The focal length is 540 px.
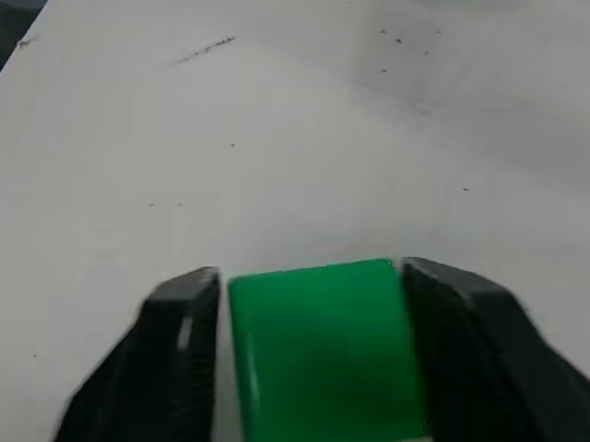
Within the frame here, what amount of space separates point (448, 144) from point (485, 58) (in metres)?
0.03

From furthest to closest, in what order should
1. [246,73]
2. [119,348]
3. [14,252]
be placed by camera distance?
1. [246,73]
2. [14,252]
3. [119,348]

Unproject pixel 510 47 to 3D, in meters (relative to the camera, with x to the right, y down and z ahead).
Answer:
(0.056, -0.045, 0.145)

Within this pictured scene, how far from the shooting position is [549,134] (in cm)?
13.6

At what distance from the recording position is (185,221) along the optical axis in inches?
4.68

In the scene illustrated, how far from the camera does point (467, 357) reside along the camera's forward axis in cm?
7.5

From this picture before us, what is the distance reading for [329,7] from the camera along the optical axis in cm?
14.6

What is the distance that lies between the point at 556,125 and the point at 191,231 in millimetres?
93

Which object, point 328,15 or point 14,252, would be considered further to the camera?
point 328,15

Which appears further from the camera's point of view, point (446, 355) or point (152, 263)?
point (152, 263)

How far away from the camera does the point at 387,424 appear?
83 millimetres

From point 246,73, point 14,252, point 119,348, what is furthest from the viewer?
point 246,73

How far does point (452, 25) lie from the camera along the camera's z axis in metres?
0.15

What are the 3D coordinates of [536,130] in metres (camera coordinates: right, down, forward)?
(0.059, -0.022, 0.136)

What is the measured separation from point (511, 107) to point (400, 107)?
0.03m

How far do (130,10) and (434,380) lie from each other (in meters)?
0.12

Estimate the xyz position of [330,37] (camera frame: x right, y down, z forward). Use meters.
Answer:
(0.009, -0.047, 0.142)

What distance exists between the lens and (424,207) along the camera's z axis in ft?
0.41

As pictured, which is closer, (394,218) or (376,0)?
(394,218)

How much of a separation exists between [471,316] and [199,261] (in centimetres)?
6.0

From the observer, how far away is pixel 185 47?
138 mm

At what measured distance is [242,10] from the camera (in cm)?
14.3

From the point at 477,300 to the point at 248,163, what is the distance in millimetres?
65
